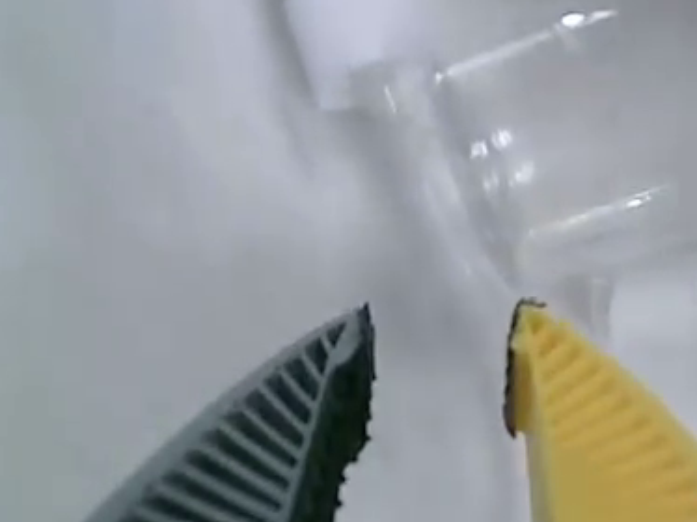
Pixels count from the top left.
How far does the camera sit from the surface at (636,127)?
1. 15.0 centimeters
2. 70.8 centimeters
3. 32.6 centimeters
1.
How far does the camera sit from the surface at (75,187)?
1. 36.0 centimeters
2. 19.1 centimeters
2.
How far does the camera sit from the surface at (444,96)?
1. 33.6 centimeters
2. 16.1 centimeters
2.
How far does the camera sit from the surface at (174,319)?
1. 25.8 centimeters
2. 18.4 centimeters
2.
